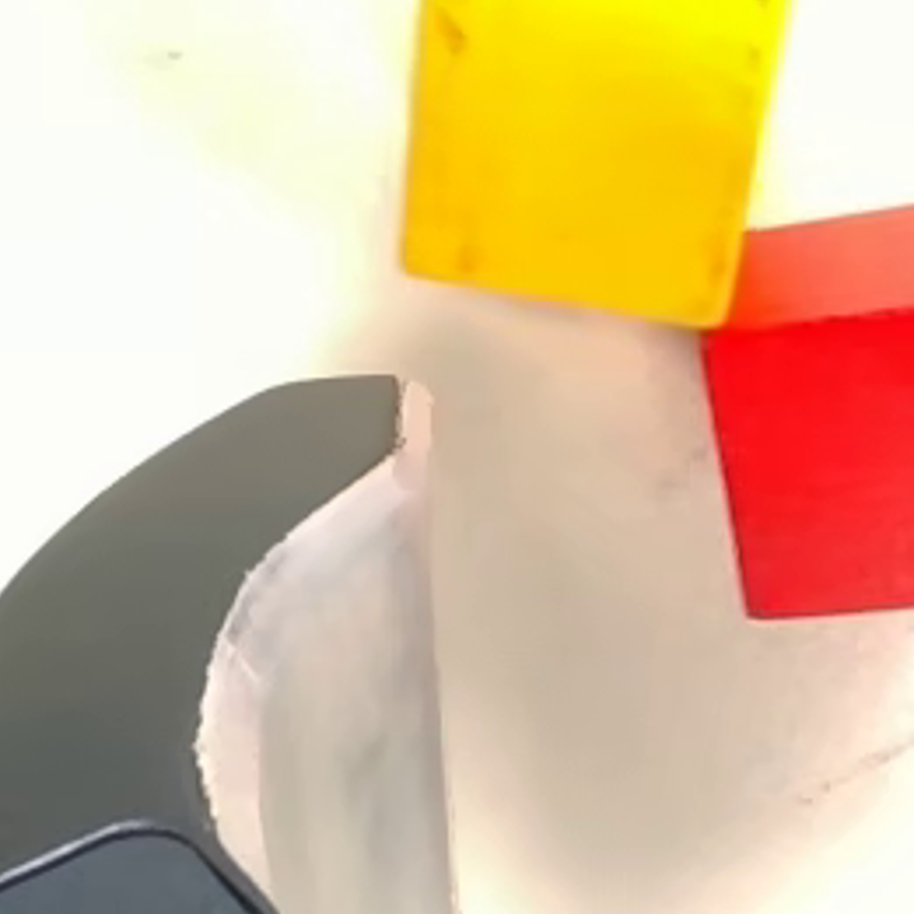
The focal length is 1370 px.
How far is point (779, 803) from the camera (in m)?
0.240
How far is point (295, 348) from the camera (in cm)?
22.0
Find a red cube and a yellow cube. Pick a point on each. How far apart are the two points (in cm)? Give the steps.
Red cube: at (884, 358), depth ≈ 15.8 cm
Yellow cube: at (597, 78), depth ≈ 15.1 cm
Gap in the image plane ≈ 4.6 cm
Depth gap = 15.8 - 15.1 = 0.7 cm
Distance = √(gap in the image plane² + depth gap²) = √(4.6² + 0.7²) = 4.7 cm
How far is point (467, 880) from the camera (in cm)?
26.6
